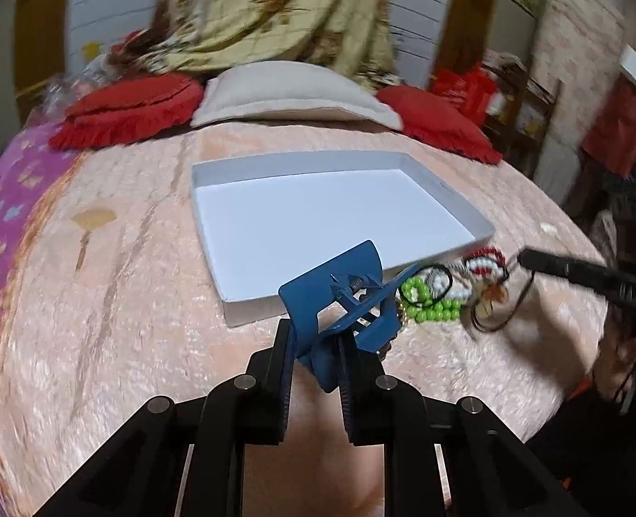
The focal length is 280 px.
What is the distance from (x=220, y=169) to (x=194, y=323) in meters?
0.204

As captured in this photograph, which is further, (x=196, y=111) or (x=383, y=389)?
(x=196, y=111)

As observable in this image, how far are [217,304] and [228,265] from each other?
0.043 m

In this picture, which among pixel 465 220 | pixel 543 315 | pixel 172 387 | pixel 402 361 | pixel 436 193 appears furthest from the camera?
pixel 436 193

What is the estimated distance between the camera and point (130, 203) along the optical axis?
283 mm

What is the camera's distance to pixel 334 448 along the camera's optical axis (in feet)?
0.482

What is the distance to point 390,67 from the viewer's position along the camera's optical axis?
3.385 feet

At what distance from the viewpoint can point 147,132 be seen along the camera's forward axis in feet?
1.298

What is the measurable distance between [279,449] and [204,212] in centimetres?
24.3

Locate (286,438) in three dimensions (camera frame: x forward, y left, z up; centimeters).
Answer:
(14.8, 1.9, -11.0)

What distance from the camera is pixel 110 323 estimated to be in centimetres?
17.3

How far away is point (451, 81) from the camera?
1.154m

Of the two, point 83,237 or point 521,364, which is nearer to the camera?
point 521,364

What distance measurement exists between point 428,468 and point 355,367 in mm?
45

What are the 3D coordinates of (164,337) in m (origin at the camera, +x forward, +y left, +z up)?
(0.178, 0.111, -0.057)

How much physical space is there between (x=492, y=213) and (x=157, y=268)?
484mm

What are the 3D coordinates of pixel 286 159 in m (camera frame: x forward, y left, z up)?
(0.355, 0.041, 0.131)

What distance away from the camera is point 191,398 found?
0.153m

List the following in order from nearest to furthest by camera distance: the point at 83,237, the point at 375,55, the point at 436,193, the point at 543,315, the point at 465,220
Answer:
the point at 83,237 < the point at 543,315 < the point at 465,220 < the point at 436,193 < the point at 375,55

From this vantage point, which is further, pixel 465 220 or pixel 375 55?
pixel 375 55

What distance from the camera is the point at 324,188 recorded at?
14.12 inches

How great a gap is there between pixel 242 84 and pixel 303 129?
0.157 m

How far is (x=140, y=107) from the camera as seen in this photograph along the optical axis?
15.16 inches
